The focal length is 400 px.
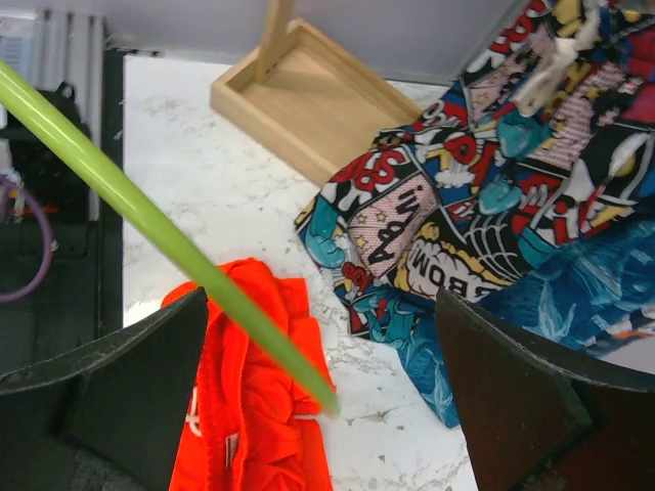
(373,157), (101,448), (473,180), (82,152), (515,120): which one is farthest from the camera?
(373,157)

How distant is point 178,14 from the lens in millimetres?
658

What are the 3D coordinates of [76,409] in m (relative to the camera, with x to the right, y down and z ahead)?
(-0.045, 0.030, 0.072)

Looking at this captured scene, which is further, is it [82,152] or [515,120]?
[515,120]

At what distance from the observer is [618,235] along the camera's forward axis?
0.316 m

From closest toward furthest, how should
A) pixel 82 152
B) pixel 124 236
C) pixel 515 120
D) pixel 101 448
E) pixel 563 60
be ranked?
pixel 101 448 < pixel 82 152 < pixel 563 60 < pixel 515 120 < pixel 124 236

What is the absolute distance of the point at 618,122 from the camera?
28.6 cm

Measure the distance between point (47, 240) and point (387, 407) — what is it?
1.558 feet

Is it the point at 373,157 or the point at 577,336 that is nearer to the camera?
the point at 577,336

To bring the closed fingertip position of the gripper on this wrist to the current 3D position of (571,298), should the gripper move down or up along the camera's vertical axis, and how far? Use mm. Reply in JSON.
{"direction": "down", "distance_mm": 27}

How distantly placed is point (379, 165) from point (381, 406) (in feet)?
1.088

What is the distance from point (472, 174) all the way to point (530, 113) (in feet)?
0.325

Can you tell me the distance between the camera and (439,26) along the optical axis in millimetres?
777

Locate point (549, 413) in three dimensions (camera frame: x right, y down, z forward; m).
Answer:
(0.042, 0.032, 0.075)

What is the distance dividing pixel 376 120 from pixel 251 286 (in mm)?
404

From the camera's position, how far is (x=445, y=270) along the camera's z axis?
427 mm

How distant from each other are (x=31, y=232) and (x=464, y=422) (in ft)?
1.768

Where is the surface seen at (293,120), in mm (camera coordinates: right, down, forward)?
(-54, -211, 668)

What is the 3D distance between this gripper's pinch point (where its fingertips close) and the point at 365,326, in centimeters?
42.3

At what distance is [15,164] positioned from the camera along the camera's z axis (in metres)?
0.410

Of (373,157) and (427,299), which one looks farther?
(373,157)

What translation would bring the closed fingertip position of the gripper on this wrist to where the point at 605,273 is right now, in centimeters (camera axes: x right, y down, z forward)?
(23.7, 0.2, 18.4)

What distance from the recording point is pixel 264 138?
2.037ft

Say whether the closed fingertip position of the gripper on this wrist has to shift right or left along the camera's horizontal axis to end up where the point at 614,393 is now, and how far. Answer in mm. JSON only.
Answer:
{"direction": "right", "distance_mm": 44}

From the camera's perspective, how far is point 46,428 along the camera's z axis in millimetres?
64

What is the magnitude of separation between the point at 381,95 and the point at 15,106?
647 millimetres

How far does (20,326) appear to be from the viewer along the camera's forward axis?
0.444 meters
